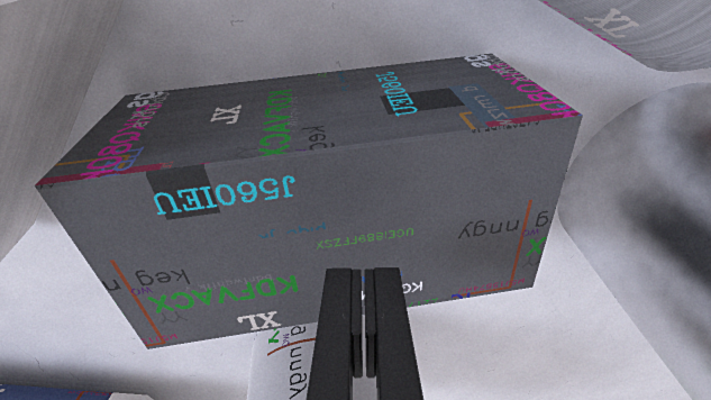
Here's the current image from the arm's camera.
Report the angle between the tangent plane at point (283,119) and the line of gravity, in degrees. 0°
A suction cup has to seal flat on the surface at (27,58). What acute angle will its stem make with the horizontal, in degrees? 0°
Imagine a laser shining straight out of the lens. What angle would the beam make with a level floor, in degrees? 52°
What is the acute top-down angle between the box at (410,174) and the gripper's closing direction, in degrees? 3°
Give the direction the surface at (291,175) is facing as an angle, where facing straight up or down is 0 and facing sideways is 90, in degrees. 0°
